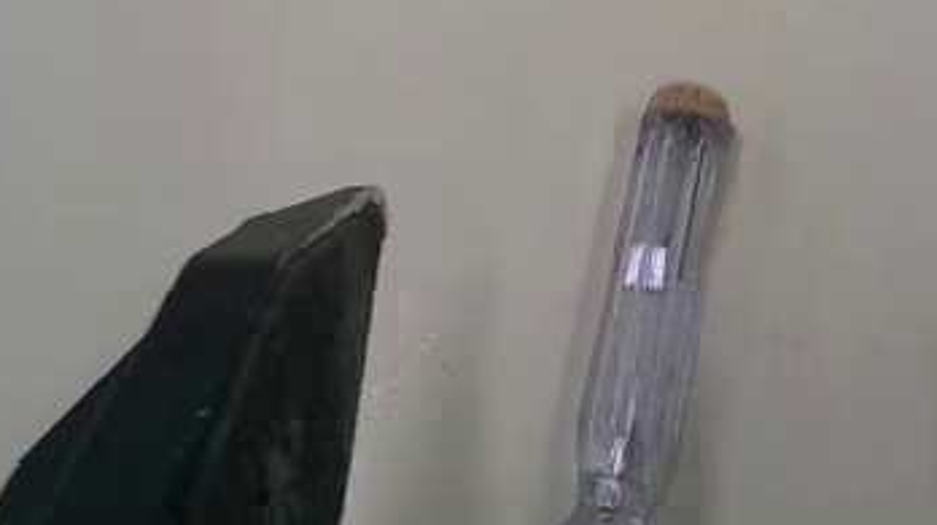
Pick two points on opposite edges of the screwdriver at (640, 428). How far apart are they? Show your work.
Physical size ≈ 1.4 cm
Edge pixels: (580, 416), (680, 436)
Size in the image = sqrt((680 - 580)^2 + (436 - 416)^2) = 102 px
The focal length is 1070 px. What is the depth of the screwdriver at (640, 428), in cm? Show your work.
Distance = focal length * physical size / size in the image = 1070 * 1.4 / 102 = 14.7 cm
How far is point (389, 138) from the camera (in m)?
0.15
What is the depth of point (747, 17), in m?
0.17
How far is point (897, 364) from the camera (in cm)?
14.9
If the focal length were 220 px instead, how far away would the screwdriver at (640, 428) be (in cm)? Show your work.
Distance = focal length * physical size / size in the image = 220 * 1.4 / 102 = 3.0 cm
